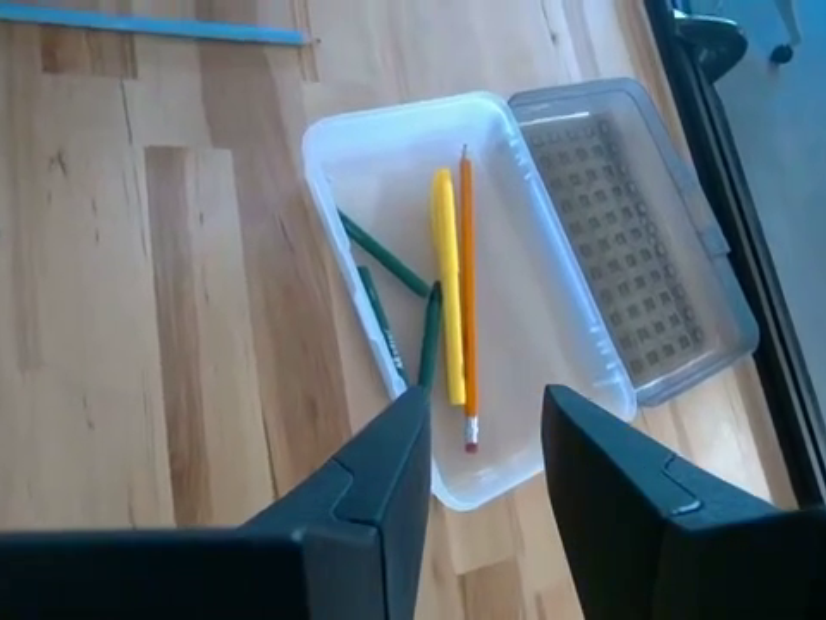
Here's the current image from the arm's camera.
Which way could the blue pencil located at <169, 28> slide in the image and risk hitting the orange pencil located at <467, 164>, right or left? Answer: Right.
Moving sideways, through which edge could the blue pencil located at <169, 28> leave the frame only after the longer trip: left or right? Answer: Right.
